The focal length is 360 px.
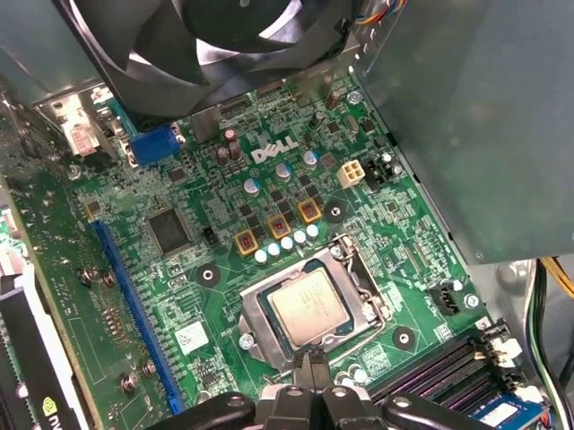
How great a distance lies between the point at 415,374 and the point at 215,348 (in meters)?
0.101

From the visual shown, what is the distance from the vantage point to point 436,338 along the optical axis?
0.616ft

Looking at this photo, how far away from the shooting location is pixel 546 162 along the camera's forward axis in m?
0.134

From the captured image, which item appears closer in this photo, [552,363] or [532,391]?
[532,391]

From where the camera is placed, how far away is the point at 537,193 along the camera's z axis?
0.470 feet

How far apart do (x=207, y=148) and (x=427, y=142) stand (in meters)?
0.120

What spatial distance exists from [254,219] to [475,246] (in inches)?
4.82

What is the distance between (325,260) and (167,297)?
82 mm

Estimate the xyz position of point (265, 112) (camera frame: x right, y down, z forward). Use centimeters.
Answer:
(-1.3, -6.2, 20.4)

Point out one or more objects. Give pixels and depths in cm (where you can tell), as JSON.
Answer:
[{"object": "cpu", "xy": [309, 306], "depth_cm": 17.7}, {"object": "grey power supply box", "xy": [474, 117], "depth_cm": 15.5}, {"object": "black fan", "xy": [224, 45]}]

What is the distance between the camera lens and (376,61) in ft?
0.654

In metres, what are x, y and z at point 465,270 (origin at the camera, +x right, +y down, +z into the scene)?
(0.105, 0.030, 0.208)

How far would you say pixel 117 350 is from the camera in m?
0.128

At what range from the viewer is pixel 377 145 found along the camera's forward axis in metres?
0.205

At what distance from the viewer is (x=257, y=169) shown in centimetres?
19.6

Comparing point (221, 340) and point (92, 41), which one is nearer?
point (92, 41)

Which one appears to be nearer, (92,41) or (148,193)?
(92,41)

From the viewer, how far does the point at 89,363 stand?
0.105m
